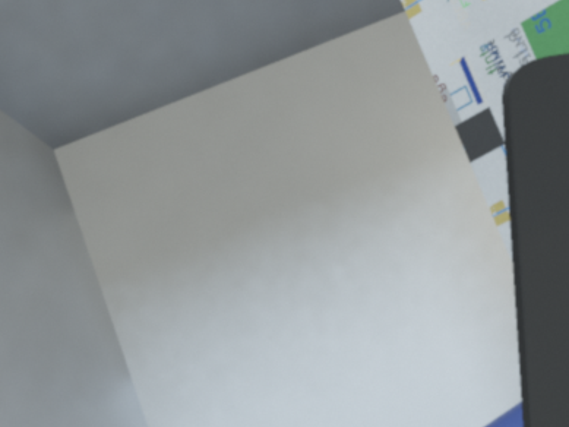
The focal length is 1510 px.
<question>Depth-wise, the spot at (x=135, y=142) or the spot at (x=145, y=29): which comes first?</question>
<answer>the spot at (x=145, y=29)</answer>
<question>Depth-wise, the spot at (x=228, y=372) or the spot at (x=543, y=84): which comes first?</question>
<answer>the spot at (x=543, y=84)</answer>
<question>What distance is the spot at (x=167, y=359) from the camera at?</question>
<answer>47.0 cm</answer>
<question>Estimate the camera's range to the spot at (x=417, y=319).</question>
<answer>46.2 cm</answer>
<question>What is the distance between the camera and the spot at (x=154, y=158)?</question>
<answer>48.2 cm</answer>
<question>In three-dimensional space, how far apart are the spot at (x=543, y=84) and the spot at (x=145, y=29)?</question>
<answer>14.4 cm</answer>
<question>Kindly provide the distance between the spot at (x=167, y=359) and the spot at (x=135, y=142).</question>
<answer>6.9 cm</answer>
